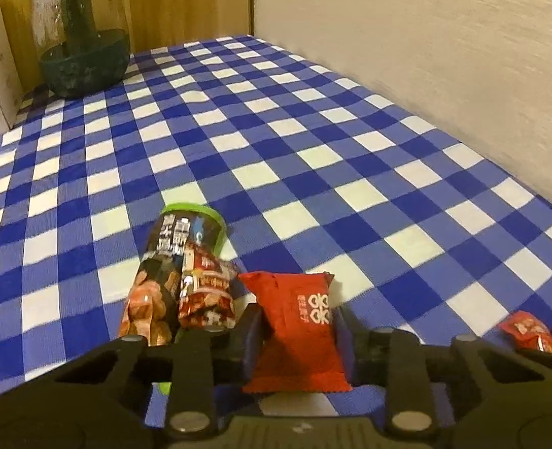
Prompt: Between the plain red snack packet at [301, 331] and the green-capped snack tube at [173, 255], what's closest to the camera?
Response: the plain red snack packet

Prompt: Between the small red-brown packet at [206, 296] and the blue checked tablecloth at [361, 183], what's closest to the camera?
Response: the small red-brown packet

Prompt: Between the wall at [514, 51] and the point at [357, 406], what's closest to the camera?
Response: the point at [357, 406]

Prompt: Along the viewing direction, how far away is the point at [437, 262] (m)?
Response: roughly 0.207 metres

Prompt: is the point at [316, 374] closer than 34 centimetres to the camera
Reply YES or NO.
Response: YES

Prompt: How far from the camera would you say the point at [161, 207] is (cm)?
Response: roughly 25.3 centimetres

